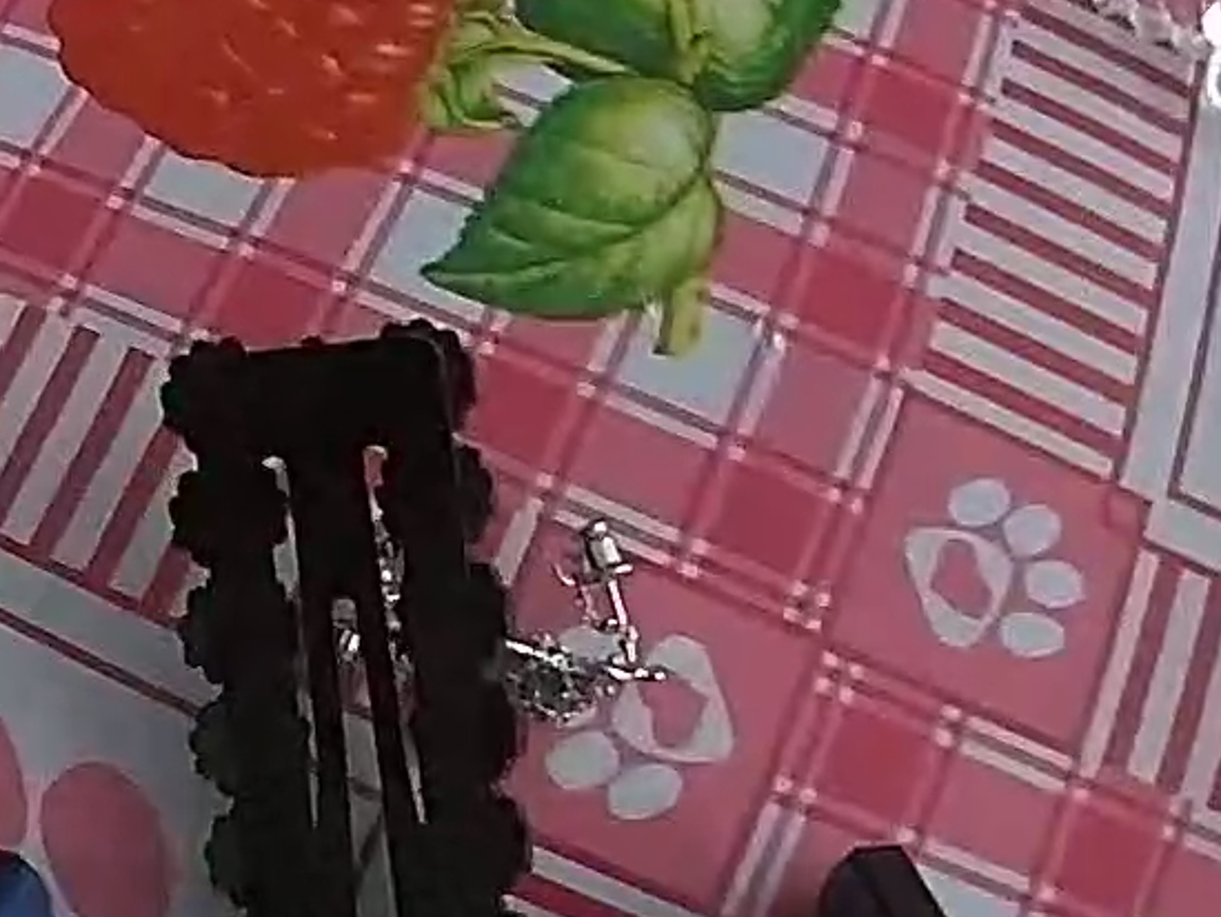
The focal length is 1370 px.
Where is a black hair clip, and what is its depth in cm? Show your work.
Location: (362, 791)
Opposite edges: (214, 794), (514, 763)
Size in pixels = √((514 − 214)² + (794 − 763)²) = 302 px
Physical size ≈ 2.7 cm
Distance from the camera = focal length × physical size / size in pixels = 1370 × 2.7 / 302 = 12.2 cm
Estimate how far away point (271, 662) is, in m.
0.118
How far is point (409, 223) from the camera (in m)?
0.141
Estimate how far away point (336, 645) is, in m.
0.119
